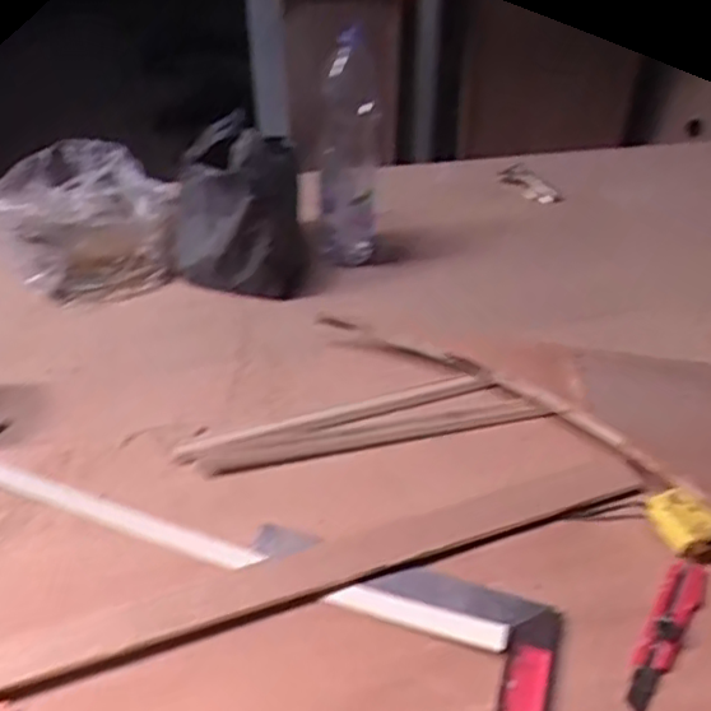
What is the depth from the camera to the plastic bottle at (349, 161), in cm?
102.2
